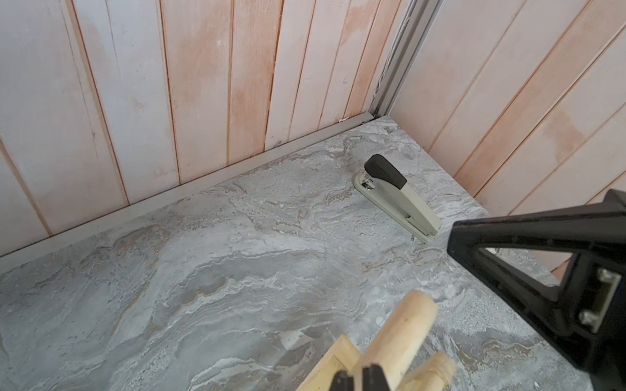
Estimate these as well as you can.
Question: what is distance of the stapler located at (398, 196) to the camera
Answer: 0.480 m

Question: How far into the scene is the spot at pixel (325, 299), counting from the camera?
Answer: 0.403 m

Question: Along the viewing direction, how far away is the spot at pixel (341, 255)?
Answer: 0.443 m

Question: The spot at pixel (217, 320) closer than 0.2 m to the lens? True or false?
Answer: false

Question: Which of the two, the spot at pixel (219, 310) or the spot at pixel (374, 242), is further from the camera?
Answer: the spot at pixel (374, 242)

